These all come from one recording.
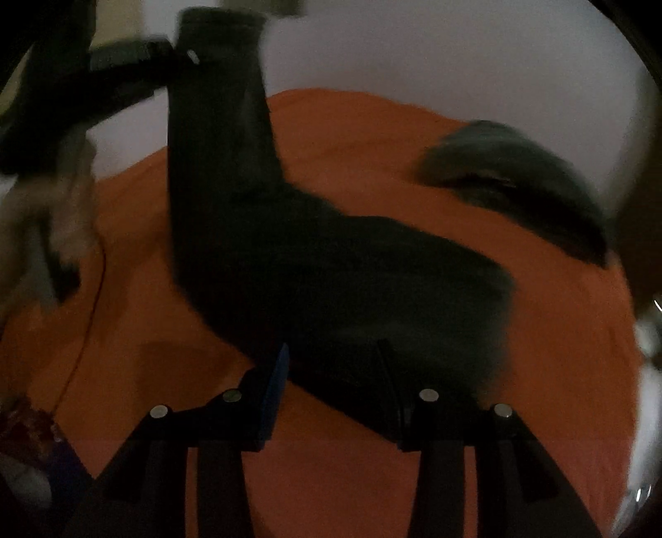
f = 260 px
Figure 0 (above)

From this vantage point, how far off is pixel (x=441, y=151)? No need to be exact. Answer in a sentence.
The camera is 40 cm from pixel (x=441, y=151).

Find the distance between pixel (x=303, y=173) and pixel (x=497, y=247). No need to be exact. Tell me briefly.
Somewhere around 39 cm.

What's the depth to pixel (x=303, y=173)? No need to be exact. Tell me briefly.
47 cm or so.

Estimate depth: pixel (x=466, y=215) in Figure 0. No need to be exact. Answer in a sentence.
I'd estimate 40 cm.

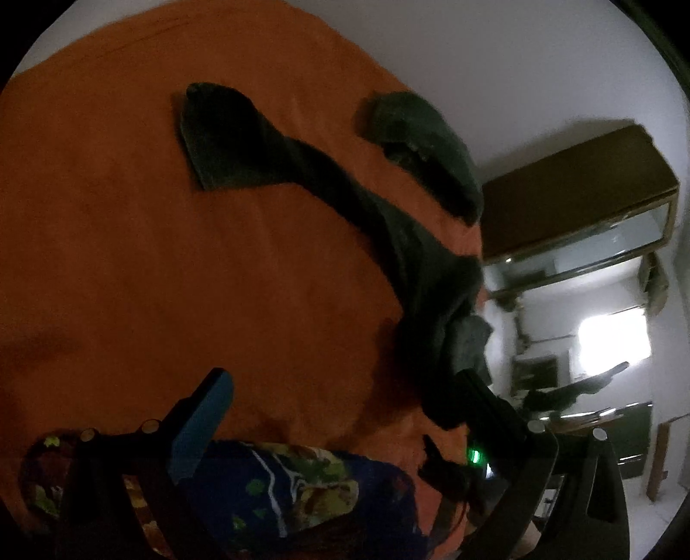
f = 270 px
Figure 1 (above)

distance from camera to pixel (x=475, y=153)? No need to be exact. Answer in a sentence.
Pixel (x=475, y=153) sits about 136 cm away.

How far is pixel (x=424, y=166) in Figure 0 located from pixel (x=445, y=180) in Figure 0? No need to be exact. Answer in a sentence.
That's roughly 5 cm.

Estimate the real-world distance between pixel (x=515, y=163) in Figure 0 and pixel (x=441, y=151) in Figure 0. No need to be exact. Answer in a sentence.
The distance is about 15 cm.

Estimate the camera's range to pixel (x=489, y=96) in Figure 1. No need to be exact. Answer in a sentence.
It's 99 cm away.

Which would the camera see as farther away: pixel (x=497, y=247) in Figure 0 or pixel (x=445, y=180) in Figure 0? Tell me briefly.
Farther: pixel (x=445, y=180) in Figure 0

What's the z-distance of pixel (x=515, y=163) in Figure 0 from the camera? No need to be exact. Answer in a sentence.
I'd estimate 35 cm.

